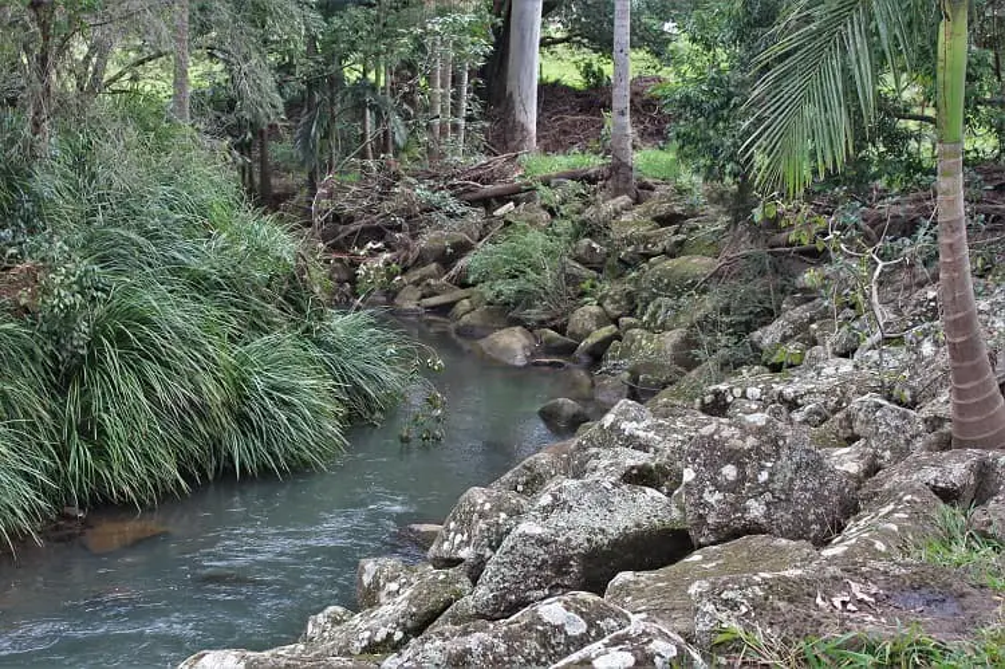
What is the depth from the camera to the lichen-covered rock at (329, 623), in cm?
602.0
